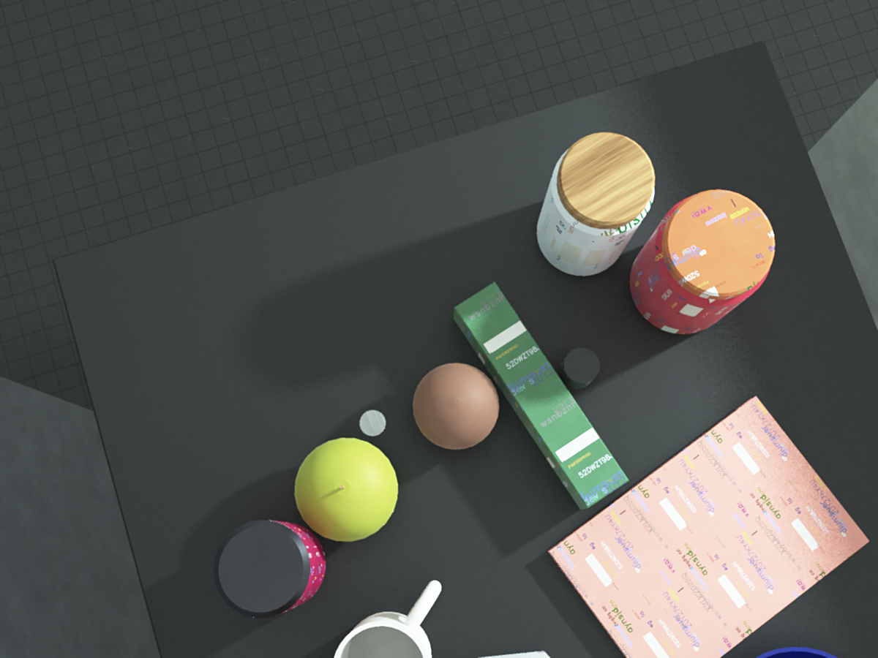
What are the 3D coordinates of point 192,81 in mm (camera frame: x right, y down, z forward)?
(-410, -412, 1963)

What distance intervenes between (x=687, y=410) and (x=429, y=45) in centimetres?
118.2

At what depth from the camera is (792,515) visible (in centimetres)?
91.6

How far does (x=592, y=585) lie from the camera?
2.974ft

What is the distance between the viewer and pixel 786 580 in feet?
2.977

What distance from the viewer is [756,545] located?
912 mm

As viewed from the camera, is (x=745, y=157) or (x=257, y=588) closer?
(x=257, y=588)

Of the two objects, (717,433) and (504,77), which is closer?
(717,433)

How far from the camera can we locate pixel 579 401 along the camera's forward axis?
0.946m

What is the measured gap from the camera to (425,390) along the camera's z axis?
89.2cm

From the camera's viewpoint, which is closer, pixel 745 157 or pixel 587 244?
pixel 587 244

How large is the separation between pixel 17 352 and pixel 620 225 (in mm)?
1333

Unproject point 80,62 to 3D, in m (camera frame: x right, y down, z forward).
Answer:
(-0.599, -0.445, 1.969)

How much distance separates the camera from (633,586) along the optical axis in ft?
2.974

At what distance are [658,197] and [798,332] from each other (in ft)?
0.517

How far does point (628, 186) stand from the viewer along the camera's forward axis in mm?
817

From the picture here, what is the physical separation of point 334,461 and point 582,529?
0.201 metres
